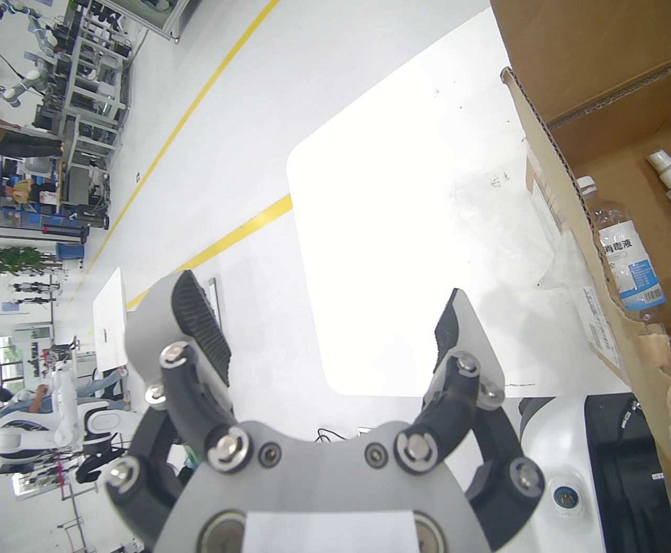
Point 522,307 lies at roughly 34.6 cm from the camera.
The depth of point 598,353 is 29.2 cm.
In this image, the depth of point 356,356 is roughly 50.4 cm.
The camera is separated from point 268,292 by 155.2 cm.
Comparing point 469,225 with point 314,126, the object at greater depth is point 314,126.
The range from the camera to point 381,412 is 112.3 cm.
